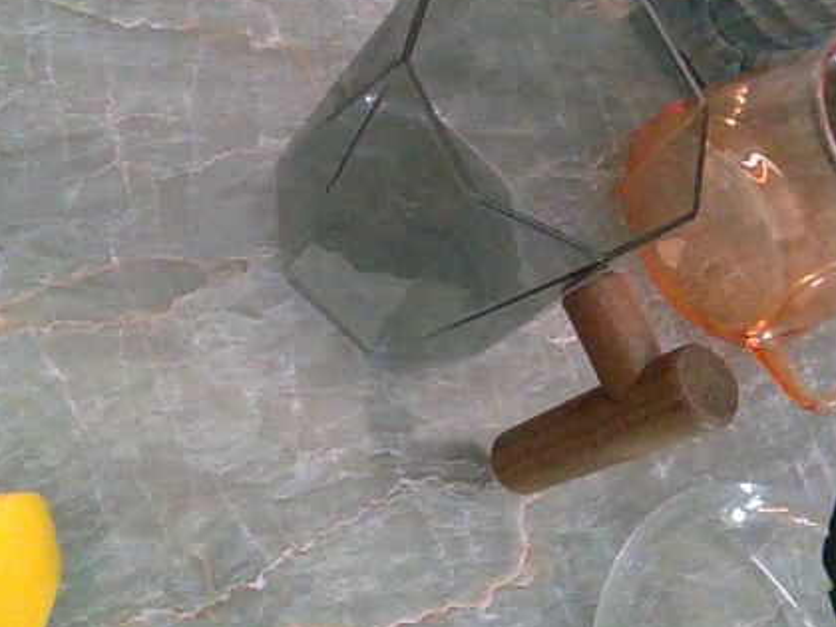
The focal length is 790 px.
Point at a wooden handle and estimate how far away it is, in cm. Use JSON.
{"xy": [683, 395], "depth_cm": 16.6}
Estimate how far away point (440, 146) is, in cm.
15.9
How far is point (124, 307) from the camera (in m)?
0.213
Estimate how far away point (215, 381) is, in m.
0.217
